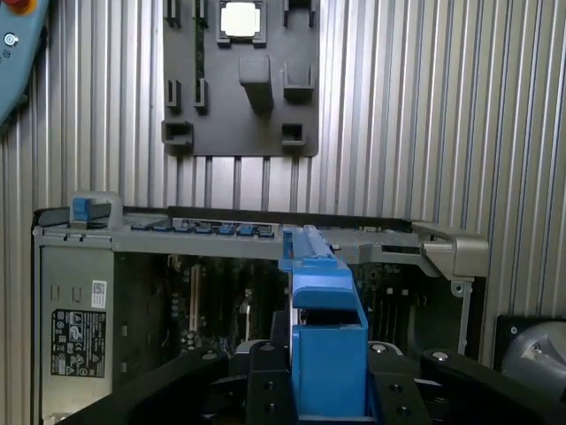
What is the distance between the camera and the blue bracket near (323,336) in centimetres? Number only.
9.6
What's the camera depth reading for pixel (518,106) in centimetres? Number only.
47.2
What distance separates the blue bracket near (323,336) from pixel (184,208) in centimetres? Number only.
39.3
